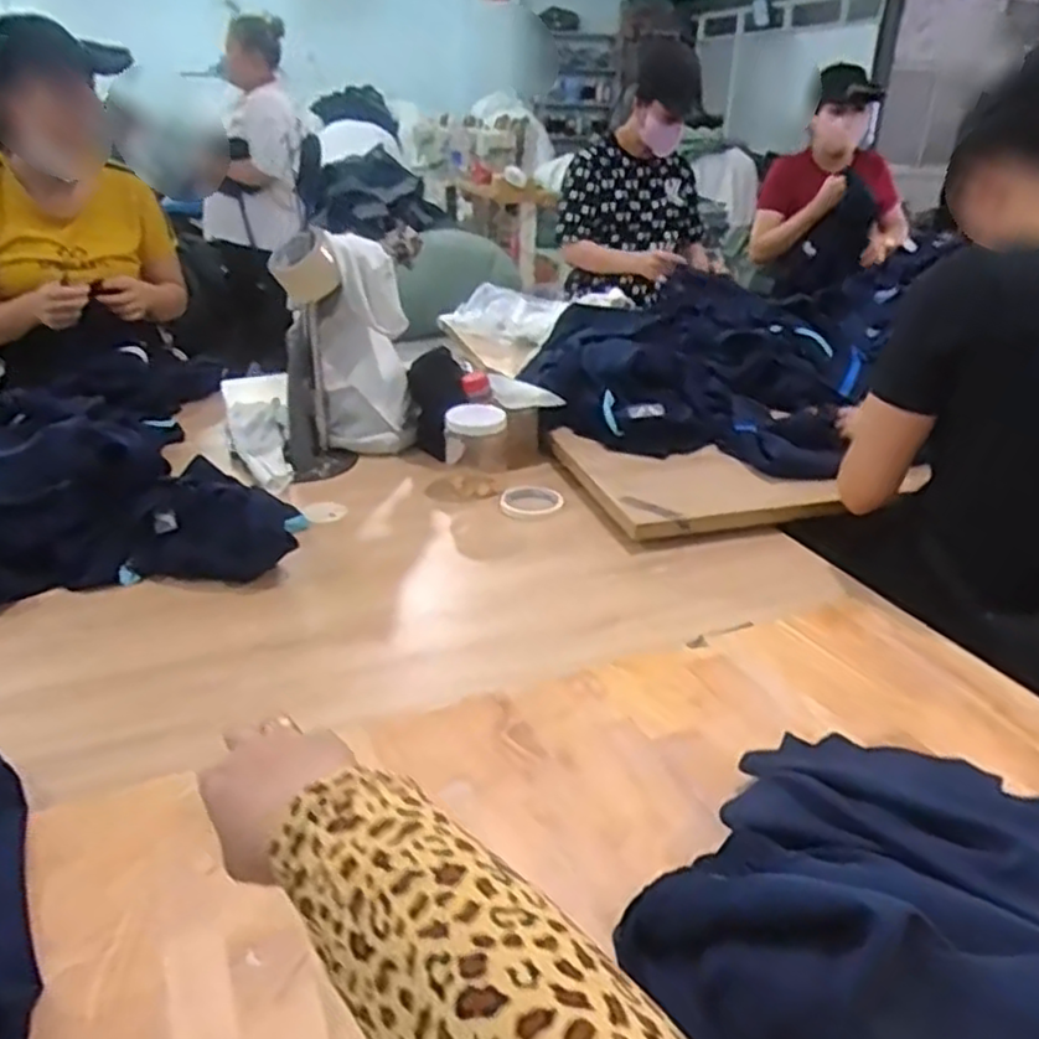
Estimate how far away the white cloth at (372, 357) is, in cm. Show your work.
Opposite edges: (357, 235), (371, 455)
True span ≈ 37.4 cm
Apparent span = sqrt((371 - 357)^2 + (455 - 235)^2) = 220 px
Focal length ≈ 850 px
Depth = focal length * true span / apparent span = 850 * 37.4 / 220 = 144.5 cm
